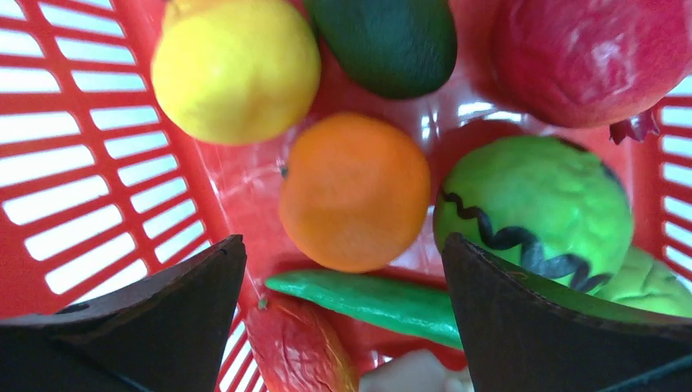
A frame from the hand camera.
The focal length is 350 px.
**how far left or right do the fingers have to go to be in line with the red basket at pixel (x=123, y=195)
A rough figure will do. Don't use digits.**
Left four inches.

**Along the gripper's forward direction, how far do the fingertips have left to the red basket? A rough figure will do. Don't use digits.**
One inch.

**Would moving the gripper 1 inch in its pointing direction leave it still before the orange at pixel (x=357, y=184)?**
No.

